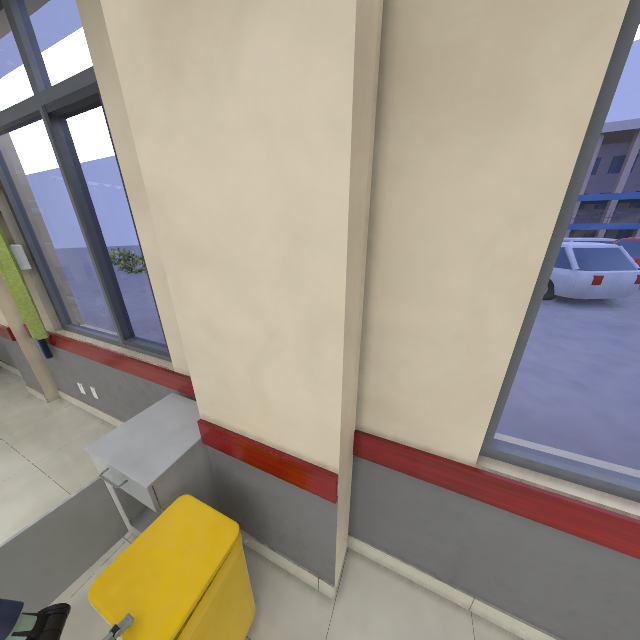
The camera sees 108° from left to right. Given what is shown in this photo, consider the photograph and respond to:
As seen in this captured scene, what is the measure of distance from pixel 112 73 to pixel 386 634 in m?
2.62

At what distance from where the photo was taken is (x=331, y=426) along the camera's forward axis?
75.4 cm

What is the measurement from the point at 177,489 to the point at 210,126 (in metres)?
1.42

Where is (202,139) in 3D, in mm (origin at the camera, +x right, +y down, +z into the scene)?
(-308, -473, 600)

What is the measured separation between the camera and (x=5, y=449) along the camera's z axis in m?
1.90

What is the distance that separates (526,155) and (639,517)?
1.09 metres

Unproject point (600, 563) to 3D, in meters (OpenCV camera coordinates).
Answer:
(0.947, 0.822, 0.772)

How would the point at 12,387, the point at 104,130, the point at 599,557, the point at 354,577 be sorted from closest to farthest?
the point at 599,557 → the point at 354,577 → the point at 104,130 → the point at 12,387

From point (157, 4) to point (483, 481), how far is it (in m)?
1.66

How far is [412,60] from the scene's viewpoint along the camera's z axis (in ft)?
1.81

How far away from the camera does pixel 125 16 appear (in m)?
0.57

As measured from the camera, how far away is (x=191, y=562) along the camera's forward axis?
765 millimetres

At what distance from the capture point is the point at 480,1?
48.3cm

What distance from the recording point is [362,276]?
0.73 metres

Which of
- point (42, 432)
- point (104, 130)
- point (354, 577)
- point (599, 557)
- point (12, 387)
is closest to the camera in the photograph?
point (599, 557)

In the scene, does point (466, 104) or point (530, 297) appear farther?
point (530, 297)

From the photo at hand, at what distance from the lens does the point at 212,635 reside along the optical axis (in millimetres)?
790

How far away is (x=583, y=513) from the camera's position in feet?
2.36

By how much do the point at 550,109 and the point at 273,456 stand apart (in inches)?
50.03

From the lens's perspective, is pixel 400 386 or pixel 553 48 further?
pixel 400 386

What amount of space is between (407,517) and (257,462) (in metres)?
0.74

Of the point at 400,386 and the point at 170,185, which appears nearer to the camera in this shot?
the point at 170,185

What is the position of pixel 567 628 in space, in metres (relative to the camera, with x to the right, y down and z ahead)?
(0.984, 1.226, 0.908)
